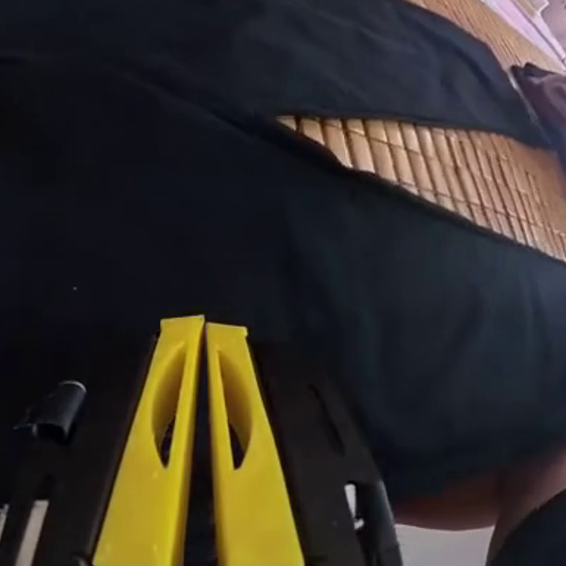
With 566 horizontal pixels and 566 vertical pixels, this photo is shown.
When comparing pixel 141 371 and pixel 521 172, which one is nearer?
pixel 141 371

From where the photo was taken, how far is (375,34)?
37.2 centimetres

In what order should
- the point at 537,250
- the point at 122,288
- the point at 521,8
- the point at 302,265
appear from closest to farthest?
the point at 122,288
the point at 302,265
the point at 537,250
the point at 521,8

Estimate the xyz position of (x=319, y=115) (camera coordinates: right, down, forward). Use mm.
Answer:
(28, -114, 274)

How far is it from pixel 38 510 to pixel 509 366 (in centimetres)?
33.0

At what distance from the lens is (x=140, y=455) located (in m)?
0.073

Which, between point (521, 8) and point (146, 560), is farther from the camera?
point (521, 8)

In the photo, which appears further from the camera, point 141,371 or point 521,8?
point 521,8

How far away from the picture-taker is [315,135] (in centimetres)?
26.7

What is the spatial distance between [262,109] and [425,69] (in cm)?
25.4

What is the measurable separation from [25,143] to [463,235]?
300mm

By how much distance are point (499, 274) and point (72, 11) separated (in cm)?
36.4

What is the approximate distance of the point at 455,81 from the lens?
16.79 inches

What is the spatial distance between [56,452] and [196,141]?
0.574ft

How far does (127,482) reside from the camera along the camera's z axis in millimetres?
67

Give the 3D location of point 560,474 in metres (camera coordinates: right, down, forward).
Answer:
(0.271, 0.169, 0.321)

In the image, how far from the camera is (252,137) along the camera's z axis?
8.94 inches

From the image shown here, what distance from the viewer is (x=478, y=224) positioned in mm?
330

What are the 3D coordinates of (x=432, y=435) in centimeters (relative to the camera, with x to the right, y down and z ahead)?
(9.7, 9.3, 24.3)

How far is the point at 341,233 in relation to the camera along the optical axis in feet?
0.789

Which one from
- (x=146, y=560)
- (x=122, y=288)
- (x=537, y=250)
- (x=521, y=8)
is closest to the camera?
(x=146, y=560)

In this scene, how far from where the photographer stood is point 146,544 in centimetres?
5.7

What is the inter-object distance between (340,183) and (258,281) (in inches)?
3.61
